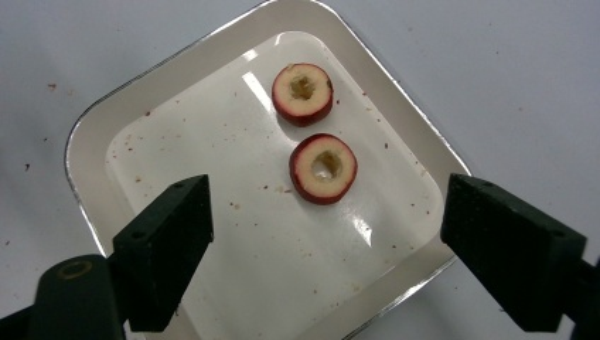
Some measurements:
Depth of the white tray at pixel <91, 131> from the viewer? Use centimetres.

15.1 cm

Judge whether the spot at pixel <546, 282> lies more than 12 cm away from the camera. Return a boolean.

False

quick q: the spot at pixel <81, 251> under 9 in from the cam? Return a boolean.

True

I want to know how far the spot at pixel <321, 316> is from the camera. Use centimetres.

13.5 cm

